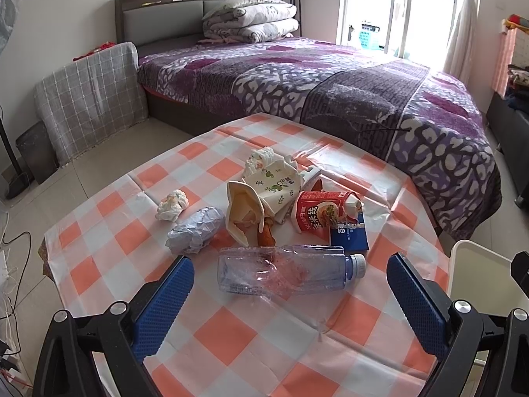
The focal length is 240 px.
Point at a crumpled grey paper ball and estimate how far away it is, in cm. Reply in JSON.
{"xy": [196, 231], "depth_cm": 29.1}
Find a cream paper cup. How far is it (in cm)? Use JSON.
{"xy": [244, 217], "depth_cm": 31.3}
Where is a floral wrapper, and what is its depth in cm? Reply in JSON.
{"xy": [274, 182], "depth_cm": 38.8}
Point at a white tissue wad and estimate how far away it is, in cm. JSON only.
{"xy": [173, 204], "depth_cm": 34.4}
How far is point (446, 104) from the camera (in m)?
0.656
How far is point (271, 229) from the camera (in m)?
0.361
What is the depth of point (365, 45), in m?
2.287
